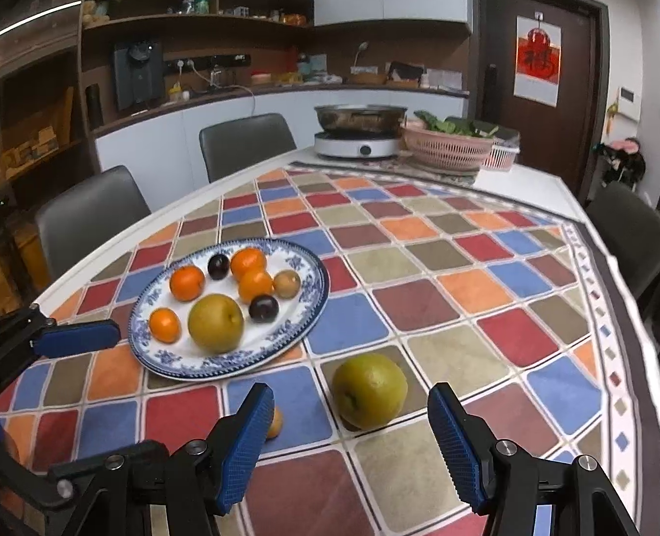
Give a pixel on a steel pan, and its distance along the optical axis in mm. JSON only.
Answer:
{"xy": [360, 116], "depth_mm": 682}

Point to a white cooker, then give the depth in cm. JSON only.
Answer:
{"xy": [359, 148], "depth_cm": 72.9}

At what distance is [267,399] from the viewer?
111mm

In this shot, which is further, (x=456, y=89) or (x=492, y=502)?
(x=456, y=89)

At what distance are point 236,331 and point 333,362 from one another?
81mm

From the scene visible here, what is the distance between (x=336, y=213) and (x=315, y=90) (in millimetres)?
1626

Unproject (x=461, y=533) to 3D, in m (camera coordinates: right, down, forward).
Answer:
(0.074, 0.151, 0.110)

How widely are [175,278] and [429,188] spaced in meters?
0.493

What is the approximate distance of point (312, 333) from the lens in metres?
0.260

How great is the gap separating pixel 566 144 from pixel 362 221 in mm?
2160

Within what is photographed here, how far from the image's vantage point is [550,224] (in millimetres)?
461

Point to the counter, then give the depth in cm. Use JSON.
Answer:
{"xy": [517, 176], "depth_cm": 73.6}

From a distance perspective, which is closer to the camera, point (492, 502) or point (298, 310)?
point (492, 502)

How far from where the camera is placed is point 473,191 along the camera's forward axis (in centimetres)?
58.3

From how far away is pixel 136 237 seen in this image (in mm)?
478

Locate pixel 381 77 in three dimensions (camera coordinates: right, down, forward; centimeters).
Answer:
(32.3, -132.9, 176.0)

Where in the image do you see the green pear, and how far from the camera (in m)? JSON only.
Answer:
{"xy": [369, 390], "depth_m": 0.162}

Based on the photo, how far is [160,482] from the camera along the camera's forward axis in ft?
0.191

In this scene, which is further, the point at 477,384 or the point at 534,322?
the point at 534,322

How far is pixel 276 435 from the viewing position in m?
0.174

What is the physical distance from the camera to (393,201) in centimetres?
51.6
